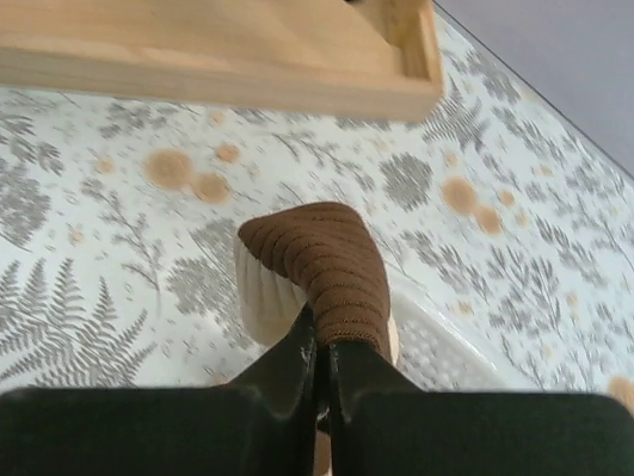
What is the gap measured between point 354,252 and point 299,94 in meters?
0.340

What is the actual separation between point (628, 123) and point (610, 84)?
5.6 cm

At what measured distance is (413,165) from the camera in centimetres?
48.5

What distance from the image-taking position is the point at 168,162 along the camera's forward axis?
0.421 m

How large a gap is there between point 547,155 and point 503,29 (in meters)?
0.159

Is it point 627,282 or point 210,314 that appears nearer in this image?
point 210,314

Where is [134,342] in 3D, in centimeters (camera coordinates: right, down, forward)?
(-14.3, 8.3, 36.9)

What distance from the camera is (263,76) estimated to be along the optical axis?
0.417m

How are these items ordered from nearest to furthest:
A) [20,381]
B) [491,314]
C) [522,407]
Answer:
1. [522,407]
2. [20,381]
3. [491,314]

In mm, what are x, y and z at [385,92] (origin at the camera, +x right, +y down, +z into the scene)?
(65, -138, 447)

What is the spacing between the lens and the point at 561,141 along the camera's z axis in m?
0.549

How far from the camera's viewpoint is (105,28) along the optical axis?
0.439 m

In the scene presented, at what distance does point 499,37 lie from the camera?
1.832ft

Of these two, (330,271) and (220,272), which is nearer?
(330,271)

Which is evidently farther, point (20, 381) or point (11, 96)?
point (11, 96)

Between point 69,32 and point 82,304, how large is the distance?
249 mm

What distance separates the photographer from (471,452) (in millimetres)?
31

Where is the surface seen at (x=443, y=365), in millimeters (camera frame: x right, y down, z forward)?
(94, 95, 343)

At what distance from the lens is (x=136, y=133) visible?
42.3cm

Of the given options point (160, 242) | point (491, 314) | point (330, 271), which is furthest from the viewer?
point (491, 314)

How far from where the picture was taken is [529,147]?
533mm

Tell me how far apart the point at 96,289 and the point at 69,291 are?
19 mm

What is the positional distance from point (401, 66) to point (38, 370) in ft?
1.458
